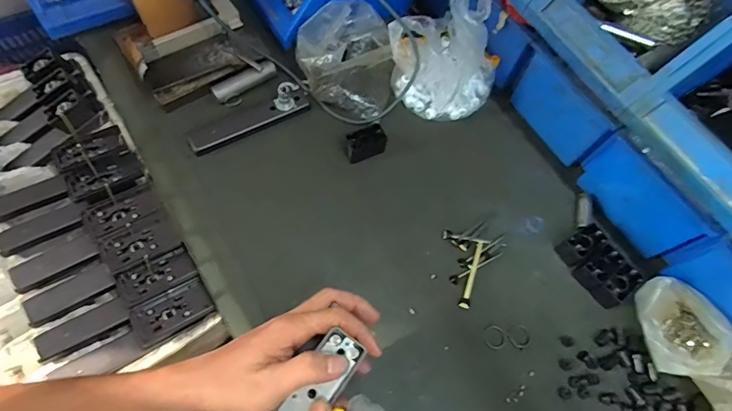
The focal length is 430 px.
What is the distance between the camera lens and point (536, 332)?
0.492 meters

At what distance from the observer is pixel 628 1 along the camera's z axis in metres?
0.467

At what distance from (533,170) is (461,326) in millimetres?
244

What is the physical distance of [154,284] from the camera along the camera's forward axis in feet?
1.629

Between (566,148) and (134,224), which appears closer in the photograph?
(134,224)

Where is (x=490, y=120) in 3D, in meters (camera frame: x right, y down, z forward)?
(0.182, -0.124, 0.619)

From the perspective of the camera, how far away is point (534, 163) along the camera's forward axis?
0.590m

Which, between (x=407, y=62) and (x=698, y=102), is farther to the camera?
(x=407, y=62)

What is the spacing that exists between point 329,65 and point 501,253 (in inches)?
12.75

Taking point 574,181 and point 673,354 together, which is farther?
point 574,181

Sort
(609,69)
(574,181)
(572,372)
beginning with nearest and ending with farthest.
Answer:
(609,69)
(572,372)
(574,181)

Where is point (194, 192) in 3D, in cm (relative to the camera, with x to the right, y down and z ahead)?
(-21.7, -1.7, 53.8)

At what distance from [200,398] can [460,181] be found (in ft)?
1.317

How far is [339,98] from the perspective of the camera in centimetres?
60.2

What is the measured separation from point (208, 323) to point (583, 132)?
51.5 cm

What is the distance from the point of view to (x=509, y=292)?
50.8cm

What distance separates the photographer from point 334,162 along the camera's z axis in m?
0.574

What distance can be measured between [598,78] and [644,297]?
25.4 centimetres

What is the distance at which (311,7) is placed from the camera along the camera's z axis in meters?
0.572

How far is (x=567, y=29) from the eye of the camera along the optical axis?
0.448 m

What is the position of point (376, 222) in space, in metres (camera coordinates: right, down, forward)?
(0.014, 0.022, 0.544)

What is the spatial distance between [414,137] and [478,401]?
0.345 meters

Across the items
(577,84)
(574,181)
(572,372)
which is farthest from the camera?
(574,181)
